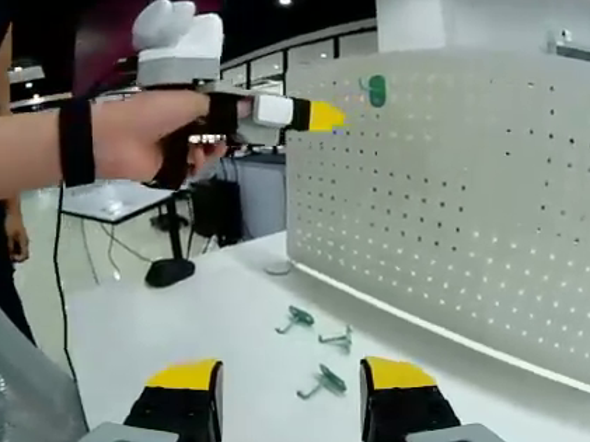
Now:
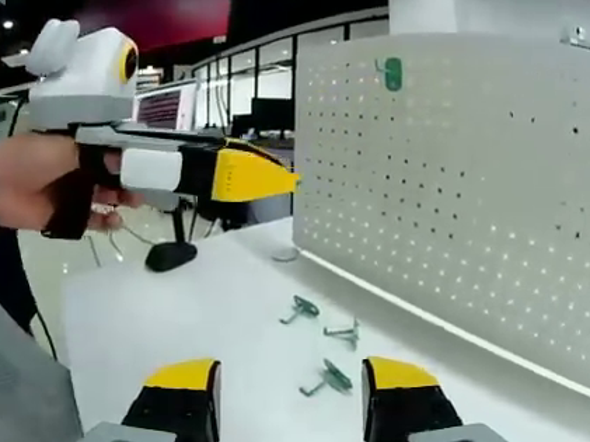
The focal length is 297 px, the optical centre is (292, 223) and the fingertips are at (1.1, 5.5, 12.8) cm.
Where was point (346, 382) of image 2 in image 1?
[341, 385]
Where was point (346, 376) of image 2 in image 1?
[341, 379]
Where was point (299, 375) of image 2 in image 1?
[295, 379]
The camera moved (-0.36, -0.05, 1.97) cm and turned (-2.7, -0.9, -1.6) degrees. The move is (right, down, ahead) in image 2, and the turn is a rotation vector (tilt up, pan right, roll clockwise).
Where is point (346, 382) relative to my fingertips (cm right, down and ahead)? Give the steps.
In image 1: (341, 385)
Lens distortion: too large to triangulate
Depth ~ 26.8 cm
Right of the camera ~ 5.6 cm
Down from the camera ~ 16.1 cm
Offset = (right, down, depth) - fingertips = (5.6, 16.1, 26.8) - (1.1, 5.5, 12.8) = (4.5, 10.6, 14.0) cm
Between the fingers? no
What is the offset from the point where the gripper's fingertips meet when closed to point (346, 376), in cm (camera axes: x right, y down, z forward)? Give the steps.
In image 1: (341, 379)
Lens distortion: too large to triangulate
Depth ~ 28.5 cm
Right of the camera ~ 5.9 cm
Down from the camera ~ 16.4 cm
Offset = (right, down, depth) - fingertips = (5.9, 16.4, 28.5) - (1.1, 5.5, 12.8) = (4.8, 10.9, 15.7) cm
Between the fingers? no
